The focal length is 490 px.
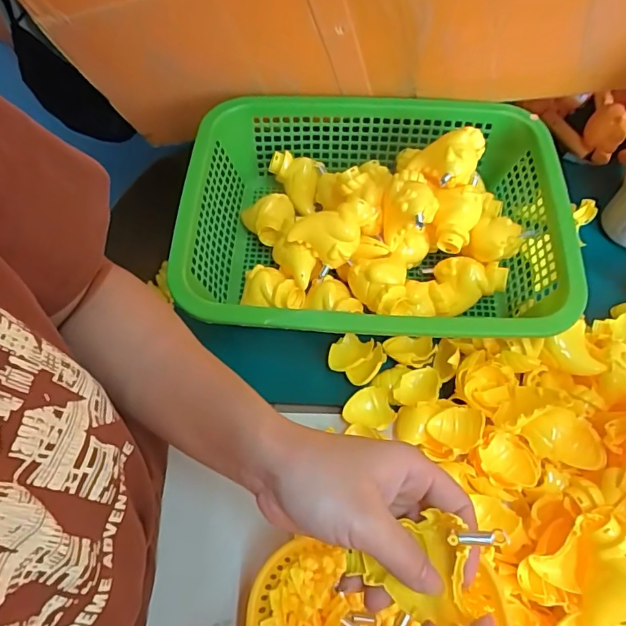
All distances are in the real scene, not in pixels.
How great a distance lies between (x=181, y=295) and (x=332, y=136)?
0.844 ft

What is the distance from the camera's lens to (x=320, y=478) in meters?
0.247

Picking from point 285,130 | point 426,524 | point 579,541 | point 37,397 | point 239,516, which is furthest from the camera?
point 285,130

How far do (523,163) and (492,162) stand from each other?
3.5 centimetres

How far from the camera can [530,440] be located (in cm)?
39.0

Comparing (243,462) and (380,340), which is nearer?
(243,462)

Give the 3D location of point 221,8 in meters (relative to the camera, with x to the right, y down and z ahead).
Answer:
(-0.083, -0.276, 0.441)

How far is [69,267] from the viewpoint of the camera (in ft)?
0.956

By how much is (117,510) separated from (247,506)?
16.9cm

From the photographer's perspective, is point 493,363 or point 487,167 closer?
point 493,363

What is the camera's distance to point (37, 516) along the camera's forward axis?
8.40 inches

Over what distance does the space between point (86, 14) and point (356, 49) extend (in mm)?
254

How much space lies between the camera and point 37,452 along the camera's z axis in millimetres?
220

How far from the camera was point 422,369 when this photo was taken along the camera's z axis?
1.451 feet

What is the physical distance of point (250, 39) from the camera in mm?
465

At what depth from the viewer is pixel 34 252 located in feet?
0.874

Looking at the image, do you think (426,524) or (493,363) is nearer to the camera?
(426,524)

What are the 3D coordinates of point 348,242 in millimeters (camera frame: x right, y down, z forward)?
(32, -63, 439)

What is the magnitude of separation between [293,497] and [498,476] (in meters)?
0.202

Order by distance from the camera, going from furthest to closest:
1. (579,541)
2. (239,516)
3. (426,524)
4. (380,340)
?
(380,340), (239,516), (579,541), (426,524)

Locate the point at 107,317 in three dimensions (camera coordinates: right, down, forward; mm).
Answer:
(-136, 3, 322)

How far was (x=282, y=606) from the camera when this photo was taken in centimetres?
33.6

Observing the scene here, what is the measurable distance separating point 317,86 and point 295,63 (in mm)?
35
